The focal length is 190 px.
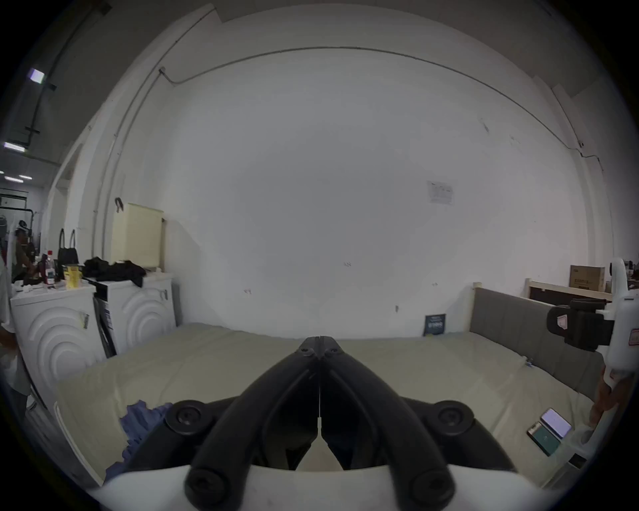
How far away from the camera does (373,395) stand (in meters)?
0.055

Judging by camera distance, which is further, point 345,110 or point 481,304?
point 345,110

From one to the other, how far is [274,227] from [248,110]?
3.481ft

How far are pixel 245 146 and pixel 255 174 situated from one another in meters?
0.273

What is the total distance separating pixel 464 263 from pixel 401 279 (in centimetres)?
51.7

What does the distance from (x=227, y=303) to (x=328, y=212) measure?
92.0 cm

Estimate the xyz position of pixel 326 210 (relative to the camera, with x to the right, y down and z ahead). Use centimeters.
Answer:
(4.1, -28.2, 114.9)

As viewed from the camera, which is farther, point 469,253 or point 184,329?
point 469,253

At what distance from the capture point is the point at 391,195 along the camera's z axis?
3.680ft

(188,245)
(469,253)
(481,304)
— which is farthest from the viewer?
(188,245)

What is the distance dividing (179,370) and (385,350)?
0.993 metres

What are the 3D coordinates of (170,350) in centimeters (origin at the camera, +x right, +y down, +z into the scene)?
(-74.3, 47.3, 67.3)

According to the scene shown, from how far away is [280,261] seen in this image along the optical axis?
1169 mm

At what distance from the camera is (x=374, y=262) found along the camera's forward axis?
1136 mm

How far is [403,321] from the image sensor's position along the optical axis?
1127 mm

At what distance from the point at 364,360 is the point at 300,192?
1.024 metres

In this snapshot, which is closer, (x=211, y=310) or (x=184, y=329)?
(x=184, y=329)

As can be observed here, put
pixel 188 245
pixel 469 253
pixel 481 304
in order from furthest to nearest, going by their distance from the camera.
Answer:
pixel 188 245 → pixel 469 253 → pixel 481 304

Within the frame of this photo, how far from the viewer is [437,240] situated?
43.61 inches

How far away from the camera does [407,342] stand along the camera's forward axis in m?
0.944

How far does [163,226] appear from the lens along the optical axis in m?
1.238

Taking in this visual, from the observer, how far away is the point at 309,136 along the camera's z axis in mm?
1150

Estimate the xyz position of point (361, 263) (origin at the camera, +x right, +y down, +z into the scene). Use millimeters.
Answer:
(259, 43, 1140)
